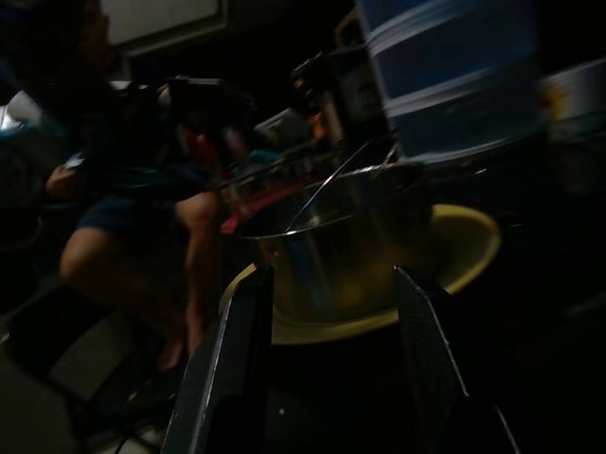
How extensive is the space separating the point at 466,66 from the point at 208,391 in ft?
1.89

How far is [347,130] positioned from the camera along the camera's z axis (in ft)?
2.94

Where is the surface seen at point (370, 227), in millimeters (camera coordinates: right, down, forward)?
(39, 6, 222)

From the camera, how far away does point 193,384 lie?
0.07 meters

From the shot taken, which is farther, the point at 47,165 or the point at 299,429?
the point at 47,165

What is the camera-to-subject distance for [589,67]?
0.48 metres

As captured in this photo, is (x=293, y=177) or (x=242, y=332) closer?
(x=242, y=332)

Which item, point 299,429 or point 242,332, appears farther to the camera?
point 299,429

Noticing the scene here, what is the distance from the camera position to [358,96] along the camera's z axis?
2.877ft

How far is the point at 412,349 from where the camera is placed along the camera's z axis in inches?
3.55

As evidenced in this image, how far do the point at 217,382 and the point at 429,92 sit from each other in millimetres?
572

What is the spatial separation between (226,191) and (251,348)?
519mm

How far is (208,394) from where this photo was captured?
0.209 feet

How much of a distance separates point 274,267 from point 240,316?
0.542 feet

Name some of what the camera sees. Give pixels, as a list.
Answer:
- person (152, 209)

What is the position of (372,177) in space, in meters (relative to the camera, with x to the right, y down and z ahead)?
(0.058, -0.033, 0.323)

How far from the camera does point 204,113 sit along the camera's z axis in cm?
27.6

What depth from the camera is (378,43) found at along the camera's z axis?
0.60m
